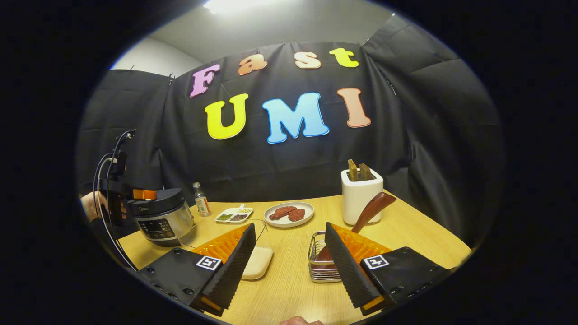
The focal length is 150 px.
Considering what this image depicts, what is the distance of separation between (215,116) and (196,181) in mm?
498

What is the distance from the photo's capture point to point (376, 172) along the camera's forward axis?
754 mm

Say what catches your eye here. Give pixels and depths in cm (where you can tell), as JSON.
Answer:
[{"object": "ceiling lamp", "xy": [221, 5]}, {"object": "worktop", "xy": [293, 275], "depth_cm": 21.6}]

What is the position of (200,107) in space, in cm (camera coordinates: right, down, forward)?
(-61.0, -44.9, 76.6)

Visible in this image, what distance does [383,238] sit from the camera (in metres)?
0.269

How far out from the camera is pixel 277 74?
0.755m

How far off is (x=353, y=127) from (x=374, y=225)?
24.16 inches

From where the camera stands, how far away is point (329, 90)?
0.749 meters

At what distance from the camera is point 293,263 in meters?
0.260

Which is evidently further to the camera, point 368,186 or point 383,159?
point 383,159

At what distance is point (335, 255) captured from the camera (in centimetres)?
9.5

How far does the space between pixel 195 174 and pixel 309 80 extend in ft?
3.304

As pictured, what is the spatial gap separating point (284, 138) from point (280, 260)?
64.8 cm

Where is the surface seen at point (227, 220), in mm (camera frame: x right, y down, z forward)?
(-258, 254, 509)

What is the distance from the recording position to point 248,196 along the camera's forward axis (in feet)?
2.651

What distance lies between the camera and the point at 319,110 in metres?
0.751

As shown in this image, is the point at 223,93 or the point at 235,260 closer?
the point at 235,260
